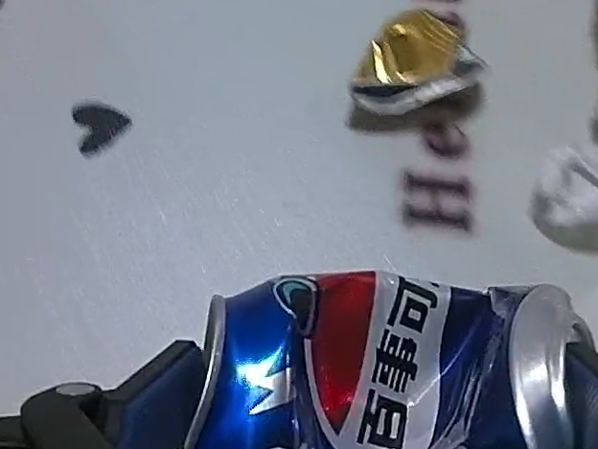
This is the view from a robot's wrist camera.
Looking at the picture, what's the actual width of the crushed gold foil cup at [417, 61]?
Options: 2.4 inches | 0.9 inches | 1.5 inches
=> 1.5 inches
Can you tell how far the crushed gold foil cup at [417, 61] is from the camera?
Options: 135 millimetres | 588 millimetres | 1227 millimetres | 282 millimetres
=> 282 millimetres
